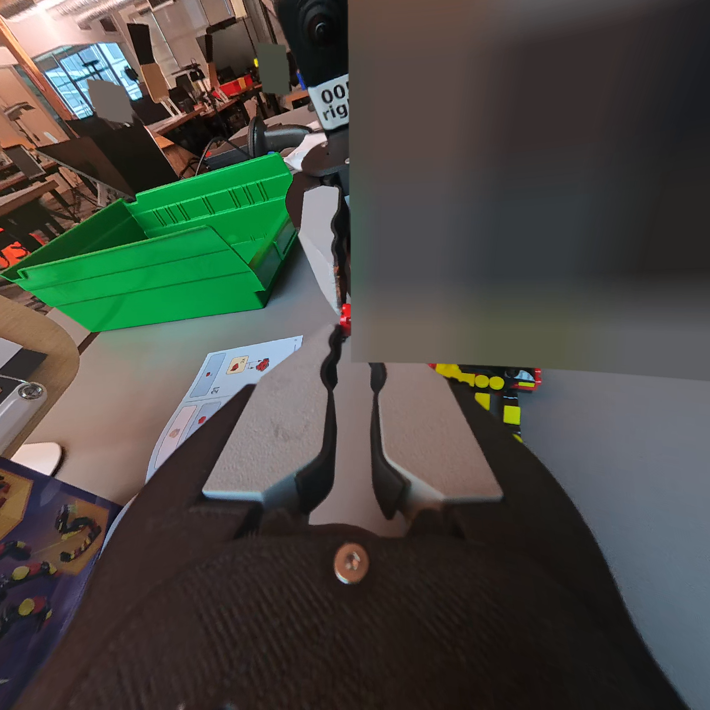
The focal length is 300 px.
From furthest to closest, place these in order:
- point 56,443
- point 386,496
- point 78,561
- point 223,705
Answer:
point 56,443 > point 78,561 > point 386,496 > point 223,705

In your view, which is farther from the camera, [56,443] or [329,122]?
[56,443]

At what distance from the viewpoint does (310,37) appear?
0.165m

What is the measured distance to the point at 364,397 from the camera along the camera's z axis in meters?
0.218

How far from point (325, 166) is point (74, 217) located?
549.3 centimetres

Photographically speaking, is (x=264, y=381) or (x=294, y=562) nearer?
(x=294, y=562)

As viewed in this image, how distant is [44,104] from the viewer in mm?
4614

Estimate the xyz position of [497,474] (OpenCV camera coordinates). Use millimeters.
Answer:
(32, 27, 68)

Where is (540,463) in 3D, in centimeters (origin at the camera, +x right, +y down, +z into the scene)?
(4.4, 2.6, 7.0)

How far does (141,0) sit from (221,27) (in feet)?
5.918

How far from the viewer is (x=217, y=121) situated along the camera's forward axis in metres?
3.342

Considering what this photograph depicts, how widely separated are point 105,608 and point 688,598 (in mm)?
189

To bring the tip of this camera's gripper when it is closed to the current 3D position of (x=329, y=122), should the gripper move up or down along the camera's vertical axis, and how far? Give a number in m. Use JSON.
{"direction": "up", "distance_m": 0.151}

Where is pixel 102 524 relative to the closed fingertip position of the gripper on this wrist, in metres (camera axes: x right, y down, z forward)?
(-0.154, 0.119, 0.030)

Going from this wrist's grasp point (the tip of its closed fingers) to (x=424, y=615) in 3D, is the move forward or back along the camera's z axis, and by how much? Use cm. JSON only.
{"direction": "back", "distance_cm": 10.8}

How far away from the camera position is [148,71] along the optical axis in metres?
2.415

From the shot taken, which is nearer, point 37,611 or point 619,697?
point 619,697

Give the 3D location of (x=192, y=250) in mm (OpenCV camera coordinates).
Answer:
(-150, -97, 276)

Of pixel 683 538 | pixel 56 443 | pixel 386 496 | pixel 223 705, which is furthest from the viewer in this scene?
pixel 56 443

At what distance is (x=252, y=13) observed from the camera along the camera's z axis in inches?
175.89

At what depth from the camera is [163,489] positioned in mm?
65

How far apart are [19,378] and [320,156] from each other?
267 mm

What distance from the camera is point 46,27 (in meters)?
4.499

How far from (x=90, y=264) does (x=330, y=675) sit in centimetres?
39.5

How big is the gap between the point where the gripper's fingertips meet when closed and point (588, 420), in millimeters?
142

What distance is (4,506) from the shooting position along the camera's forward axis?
5.56 inches

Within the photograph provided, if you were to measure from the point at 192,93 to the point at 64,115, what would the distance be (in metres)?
3.359
